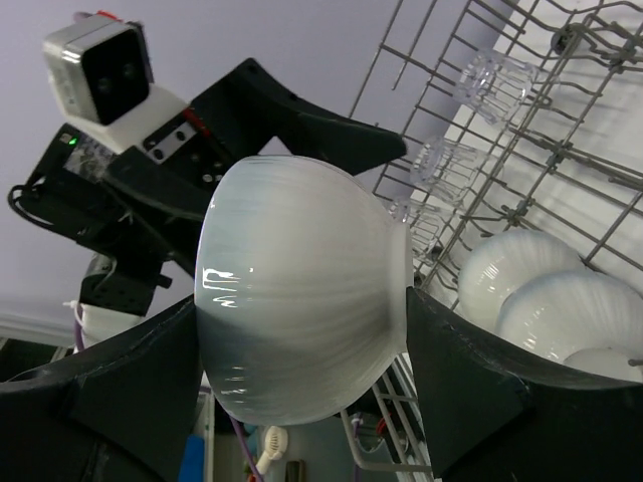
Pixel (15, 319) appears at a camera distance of 78.0 centimeters.
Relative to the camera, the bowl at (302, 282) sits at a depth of 13.3 centimeters.
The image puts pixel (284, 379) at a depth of 13.7 centimeters.
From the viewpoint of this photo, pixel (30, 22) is 52.8 centimeters away.
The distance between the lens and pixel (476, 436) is 7.8 centimeters.
